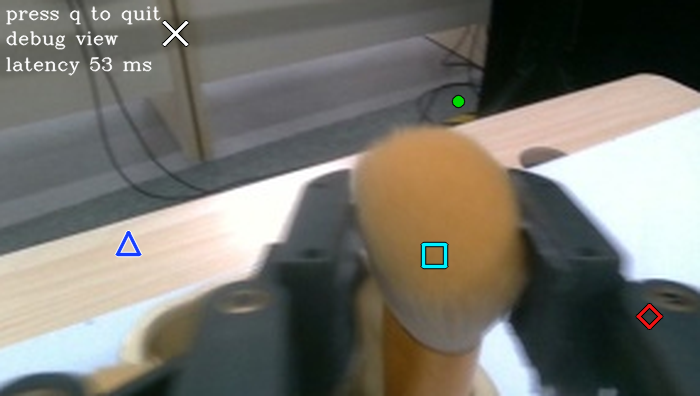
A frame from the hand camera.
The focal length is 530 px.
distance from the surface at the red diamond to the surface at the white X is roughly 138.4 cm
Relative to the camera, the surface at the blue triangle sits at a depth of 35.8 cm.
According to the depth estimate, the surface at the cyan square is 8.5 cm from the camera.
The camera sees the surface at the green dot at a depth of 192.3 cm.
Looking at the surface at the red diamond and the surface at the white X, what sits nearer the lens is the surface at the red diamond.
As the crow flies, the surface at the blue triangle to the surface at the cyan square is 31.6 cm.
